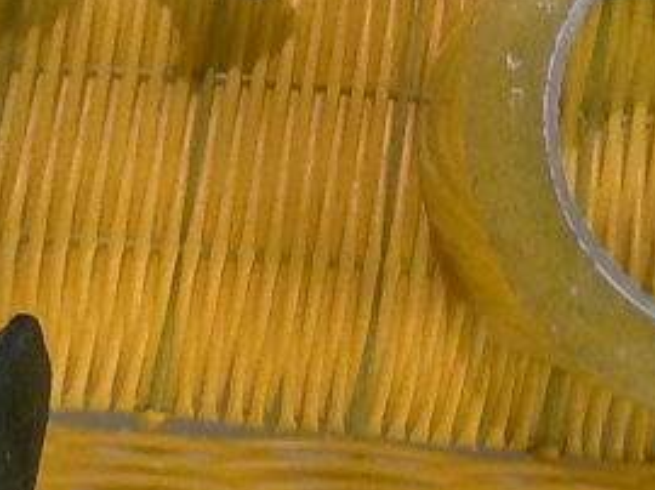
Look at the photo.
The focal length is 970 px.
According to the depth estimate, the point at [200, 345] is 21.1 cm from the camera.
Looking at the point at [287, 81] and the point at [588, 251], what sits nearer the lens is the point at [588, 251].
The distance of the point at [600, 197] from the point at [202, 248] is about 9.0 cm.
